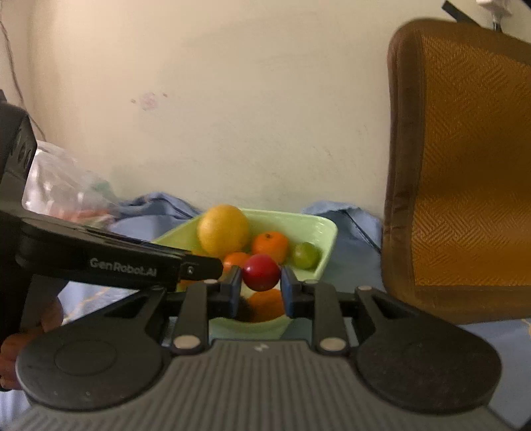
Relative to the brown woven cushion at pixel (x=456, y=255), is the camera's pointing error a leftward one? yes
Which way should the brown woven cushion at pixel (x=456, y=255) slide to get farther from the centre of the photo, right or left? right
